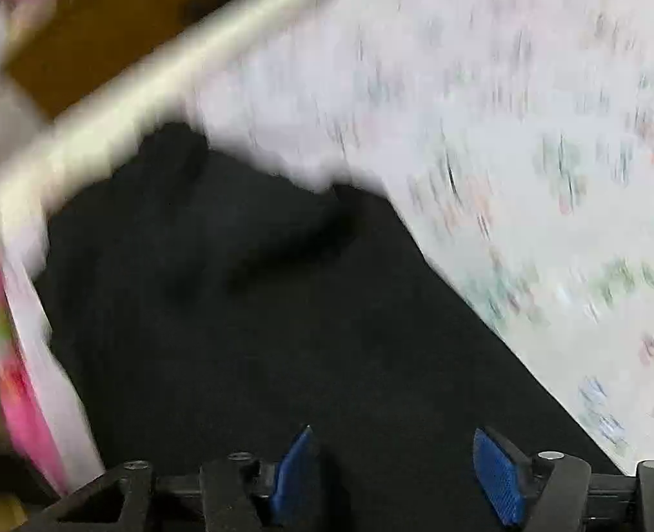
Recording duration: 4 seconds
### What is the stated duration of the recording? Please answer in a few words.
4 seconds

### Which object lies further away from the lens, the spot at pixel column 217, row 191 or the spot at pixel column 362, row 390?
the spot at pixel column 217, row 191

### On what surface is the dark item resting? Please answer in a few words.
A white, floral-patterned sheet

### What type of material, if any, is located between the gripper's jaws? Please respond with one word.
Fabric

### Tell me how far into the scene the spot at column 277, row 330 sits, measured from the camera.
24.0 centimetres

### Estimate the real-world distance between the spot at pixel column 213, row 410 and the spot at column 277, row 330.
5.2 centimetres

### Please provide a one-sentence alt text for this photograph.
A gripper with blue pads is positioned over a dark cloth lying on a pale, patterned sheet.

